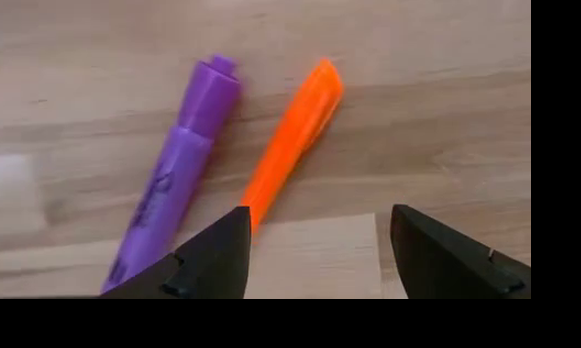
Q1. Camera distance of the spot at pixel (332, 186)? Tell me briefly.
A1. Looks like 5.8 in.

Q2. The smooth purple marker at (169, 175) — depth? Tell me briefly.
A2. Depth: 5.7 in.

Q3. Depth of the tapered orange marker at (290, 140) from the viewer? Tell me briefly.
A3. Looks like 5.5 in.

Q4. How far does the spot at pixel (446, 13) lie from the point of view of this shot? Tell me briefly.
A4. It's roughly 5.1 in from the lens.

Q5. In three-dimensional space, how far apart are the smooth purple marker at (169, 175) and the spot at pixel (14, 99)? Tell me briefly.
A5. That's roughly 3.1 in.

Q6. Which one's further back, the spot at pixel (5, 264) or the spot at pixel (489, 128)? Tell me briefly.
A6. The spot at pixel (5, 264), by depth.

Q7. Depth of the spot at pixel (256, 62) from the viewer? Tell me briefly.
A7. Close to 5.6 in.

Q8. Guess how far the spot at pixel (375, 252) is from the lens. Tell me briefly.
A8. Maybe 5.9 in.

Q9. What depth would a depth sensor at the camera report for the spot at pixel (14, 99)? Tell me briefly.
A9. The depth is 6.3 in.

